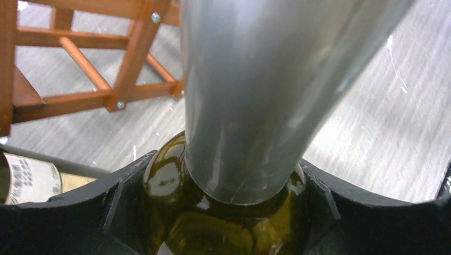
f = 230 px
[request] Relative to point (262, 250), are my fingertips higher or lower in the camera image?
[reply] higher
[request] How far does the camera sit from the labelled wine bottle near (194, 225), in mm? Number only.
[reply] 84
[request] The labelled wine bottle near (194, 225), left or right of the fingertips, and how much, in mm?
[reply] left: 9
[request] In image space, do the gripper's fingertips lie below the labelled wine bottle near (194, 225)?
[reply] no
